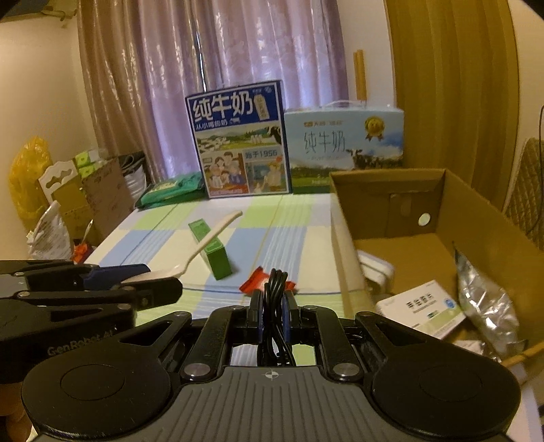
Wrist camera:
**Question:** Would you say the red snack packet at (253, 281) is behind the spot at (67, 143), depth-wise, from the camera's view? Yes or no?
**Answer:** no

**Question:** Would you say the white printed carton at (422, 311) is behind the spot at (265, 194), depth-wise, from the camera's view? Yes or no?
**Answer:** no

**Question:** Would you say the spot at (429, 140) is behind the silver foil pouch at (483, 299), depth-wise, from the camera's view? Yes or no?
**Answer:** yes

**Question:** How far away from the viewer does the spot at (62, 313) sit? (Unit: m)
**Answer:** about 0.077 m

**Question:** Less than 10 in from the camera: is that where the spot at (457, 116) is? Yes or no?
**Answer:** no

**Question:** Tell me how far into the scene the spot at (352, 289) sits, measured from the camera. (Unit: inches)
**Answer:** about 9.1 in

